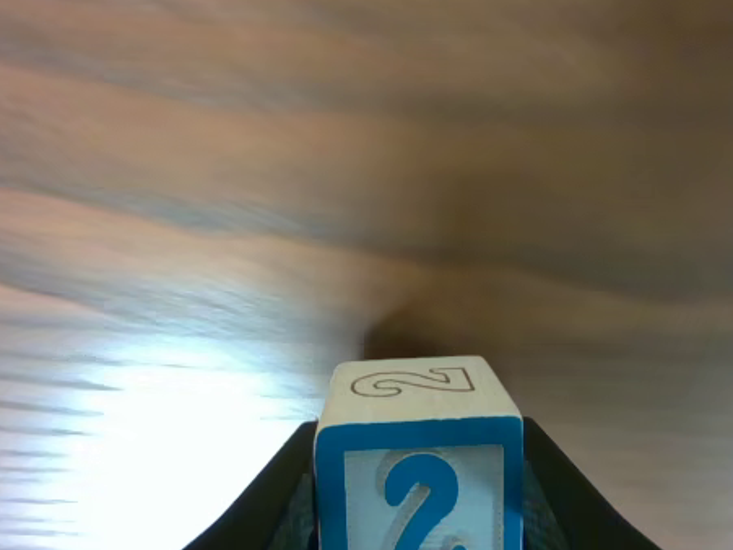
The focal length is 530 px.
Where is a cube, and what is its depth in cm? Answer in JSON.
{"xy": [421, 428], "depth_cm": 7.4}
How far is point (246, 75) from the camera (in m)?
0.106
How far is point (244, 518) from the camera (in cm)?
6.4
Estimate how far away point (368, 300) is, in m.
0.112
